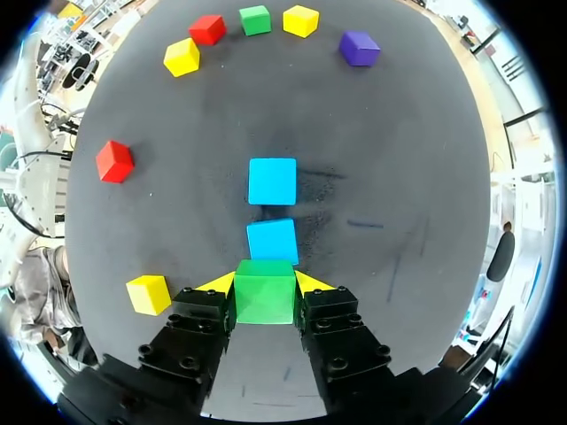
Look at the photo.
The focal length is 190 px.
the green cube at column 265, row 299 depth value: 8.4 centimeters.
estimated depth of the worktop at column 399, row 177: 14.0 centimeters.
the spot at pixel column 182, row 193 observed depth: 15.1 centimeters.
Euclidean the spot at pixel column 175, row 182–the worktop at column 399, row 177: 20.1 centimeters.
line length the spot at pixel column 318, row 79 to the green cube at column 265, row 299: 18.5 centimeters.
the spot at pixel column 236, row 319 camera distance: 8.5 centimeters.
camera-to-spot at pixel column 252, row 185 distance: 11.8 centimeters.
